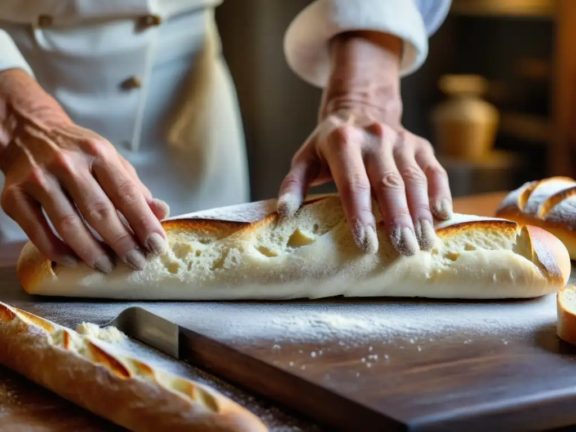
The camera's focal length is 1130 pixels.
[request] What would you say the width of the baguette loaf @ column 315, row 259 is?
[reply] 75 millimetres
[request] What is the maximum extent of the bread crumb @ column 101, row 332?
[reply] 36 millimetres
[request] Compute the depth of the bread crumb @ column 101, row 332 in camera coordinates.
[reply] 789 millimetres
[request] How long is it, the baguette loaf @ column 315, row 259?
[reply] 423 millimetres
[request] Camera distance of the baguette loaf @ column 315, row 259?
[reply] 871 millimetres
